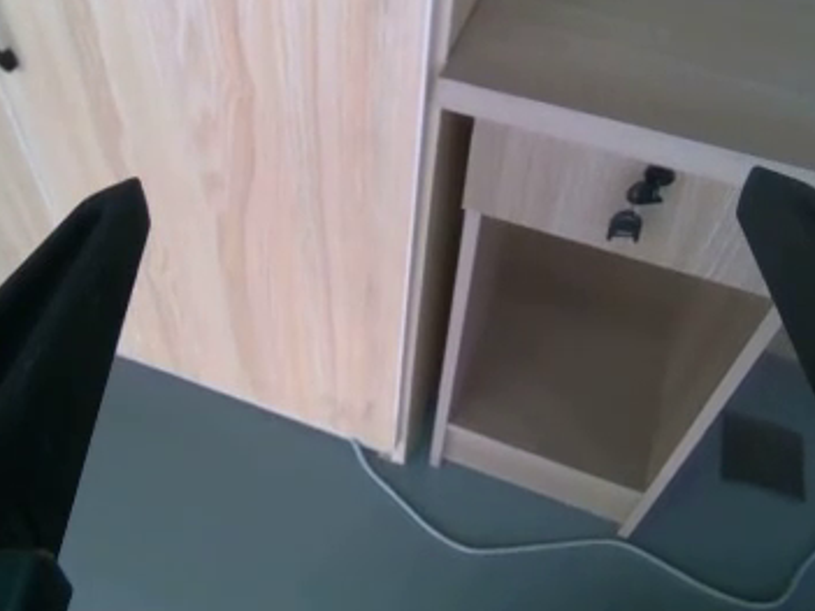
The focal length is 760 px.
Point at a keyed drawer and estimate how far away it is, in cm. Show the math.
Location: (551, 184)
Edge pixels: (609, 248), (634, 159)
Apparent size = √((634 − 609)² + (248 − 159)²) = 92 px
Actual size ≈ 7.3 cm
Distance from the camera = focal length × actual size ÷ apparent size = 760 × 7.3 ÷ 92 = 60.3 cm
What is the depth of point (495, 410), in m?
1.016
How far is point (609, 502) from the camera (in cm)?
100.2
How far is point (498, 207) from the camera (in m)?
0.649
